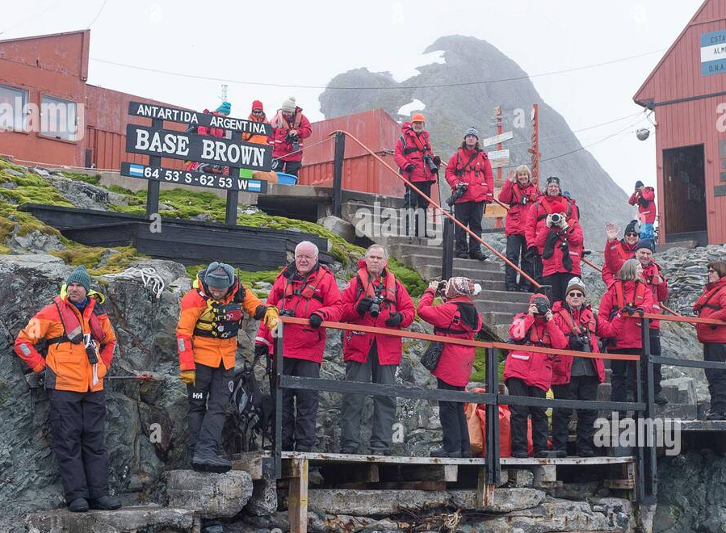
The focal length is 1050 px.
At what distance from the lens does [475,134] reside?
13995 millimetres

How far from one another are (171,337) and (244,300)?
4.48 feet

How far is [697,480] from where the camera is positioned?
11949 millimetres

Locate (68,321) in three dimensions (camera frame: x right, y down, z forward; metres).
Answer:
(-2.23, 0.42, 8.01)

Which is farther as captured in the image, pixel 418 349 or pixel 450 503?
pixel 418 349

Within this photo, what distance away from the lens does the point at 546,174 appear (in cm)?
6524

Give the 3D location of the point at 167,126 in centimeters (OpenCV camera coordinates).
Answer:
(-411, -295, 2216)

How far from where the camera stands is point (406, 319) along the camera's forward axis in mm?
9221

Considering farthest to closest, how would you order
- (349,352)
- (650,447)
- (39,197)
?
1. (39,197)
2. (650,447)
3. (349,352)

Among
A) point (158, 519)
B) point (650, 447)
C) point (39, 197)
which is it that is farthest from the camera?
point (39, 197)

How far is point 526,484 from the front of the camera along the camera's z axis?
9.97 meters

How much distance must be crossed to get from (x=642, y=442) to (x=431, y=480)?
2.84 metres

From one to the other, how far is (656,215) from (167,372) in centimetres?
1623

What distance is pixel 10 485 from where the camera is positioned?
805 centimetres

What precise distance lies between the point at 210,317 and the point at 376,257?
5.24 ft

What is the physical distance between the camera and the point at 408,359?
36.9 feet

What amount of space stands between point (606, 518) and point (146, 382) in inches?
185

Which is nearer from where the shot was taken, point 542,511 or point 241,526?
point 241,526

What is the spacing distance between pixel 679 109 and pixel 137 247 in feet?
52.2

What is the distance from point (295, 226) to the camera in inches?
563

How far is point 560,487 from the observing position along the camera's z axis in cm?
1054

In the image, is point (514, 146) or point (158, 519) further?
point (514, 146)

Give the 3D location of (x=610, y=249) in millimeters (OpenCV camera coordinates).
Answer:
(3235, -216, 13560)
